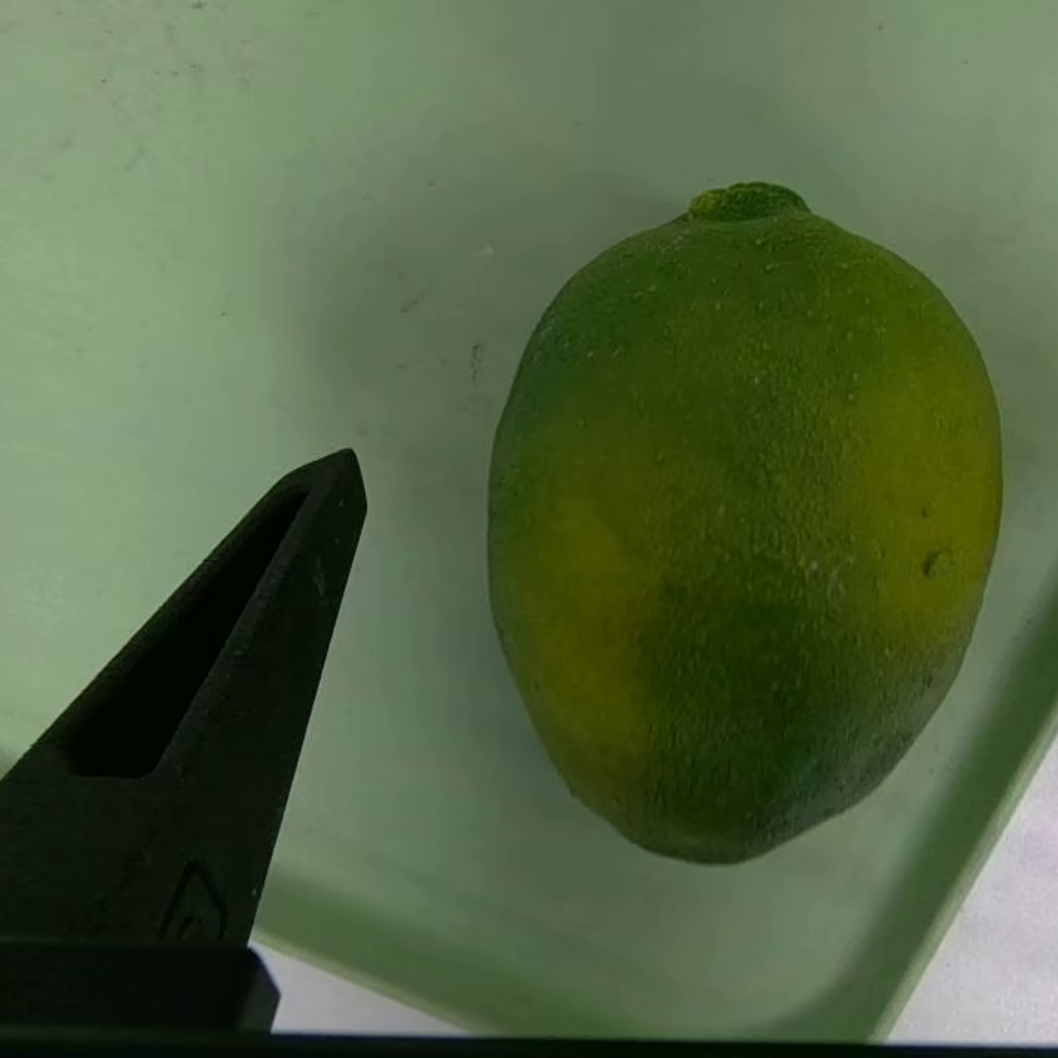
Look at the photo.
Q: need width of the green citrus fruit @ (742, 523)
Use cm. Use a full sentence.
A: From the image, the width of the green citrus fruit @ (742, 523) is estimated at 6.1 cm.
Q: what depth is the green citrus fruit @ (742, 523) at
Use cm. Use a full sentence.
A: The green citrus fruit @ (742, 523) sits 9.6 cm from the camera.
